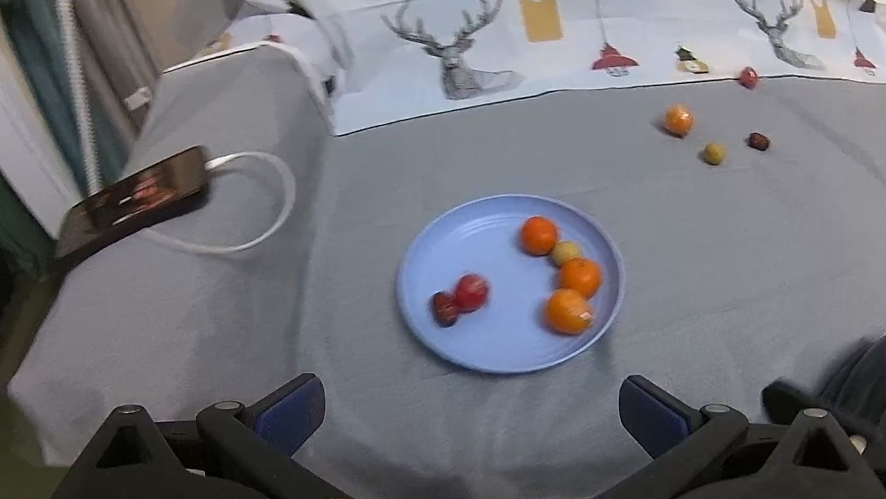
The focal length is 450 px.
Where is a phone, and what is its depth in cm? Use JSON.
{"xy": [171, 187], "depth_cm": 30.7}
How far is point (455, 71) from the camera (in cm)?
65.8
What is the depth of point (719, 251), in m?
0.41
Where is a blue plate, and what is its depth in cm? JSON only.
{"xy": [506, 336], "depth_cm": 38.3}
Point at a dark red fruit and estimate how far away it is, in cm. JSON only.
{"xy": [473, 287], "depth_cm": 39.1}
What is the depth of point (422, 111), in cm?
63.2
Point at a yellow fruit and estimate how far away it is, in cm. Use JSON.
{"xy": [564, 251], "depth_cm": 41.0}
